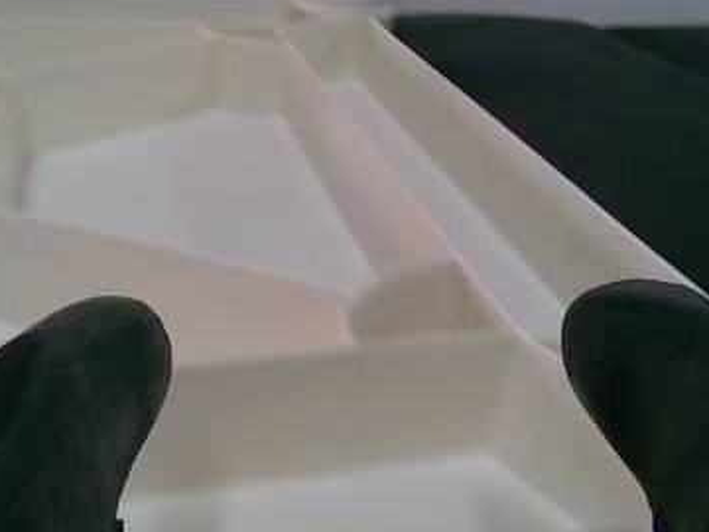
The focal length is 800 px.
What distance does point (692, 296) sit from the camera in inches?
3.69

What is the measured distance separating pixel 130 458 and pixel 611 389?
0.052 meters

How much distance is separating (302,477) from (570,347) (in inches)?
2.04

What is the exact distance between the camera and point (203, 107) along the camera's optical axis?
258 millimetres

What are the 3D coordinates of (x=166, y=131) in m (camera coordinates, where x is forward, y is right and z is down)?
(0.249, -0.060, -0.043)

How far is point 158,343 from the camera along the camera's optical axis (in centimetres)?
9.5

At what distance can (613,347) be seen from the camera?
0.091 m

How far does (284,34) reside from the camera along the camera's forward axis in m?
0.254

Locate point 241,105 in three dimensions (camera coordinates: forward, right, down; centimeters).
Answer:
(26.3, -3.8, -5.3)

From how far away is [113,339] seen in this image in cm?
8.6

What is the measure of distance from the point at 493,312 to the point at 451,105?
8.1cm

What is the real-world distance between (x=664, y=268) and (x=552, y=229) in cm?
3.1

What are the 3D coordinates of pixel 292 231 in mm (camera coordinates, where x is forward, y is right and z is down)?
(210, -17, -9)

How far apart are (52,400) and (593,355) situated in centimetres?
5.9

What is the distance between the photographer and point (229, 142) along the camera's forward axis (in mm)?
249

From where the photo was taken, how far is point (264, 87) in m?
0.260

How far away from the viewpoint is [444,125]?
0.222 meters

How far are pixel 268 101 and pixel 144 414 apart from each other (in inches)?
7.50
